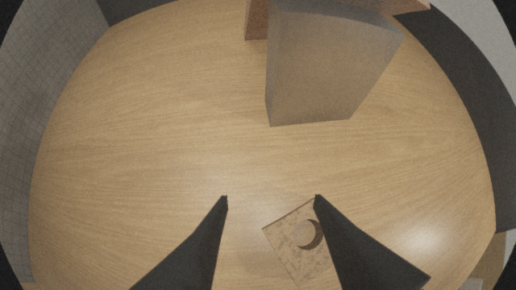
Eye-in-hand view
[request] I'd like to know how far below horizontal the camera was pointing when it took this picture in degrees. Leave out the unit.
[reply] 66
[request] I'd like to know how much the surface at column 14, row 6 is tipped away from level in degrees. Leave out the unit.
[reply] 90
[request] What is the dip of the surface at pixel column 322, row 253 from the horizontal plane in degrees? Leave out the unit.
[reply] 0
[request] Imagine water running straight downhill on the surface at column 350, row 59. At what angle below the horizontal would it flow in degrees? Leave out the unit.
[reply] 90
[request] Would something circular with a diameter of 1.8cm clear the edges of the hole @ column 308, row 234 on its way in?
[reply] yes
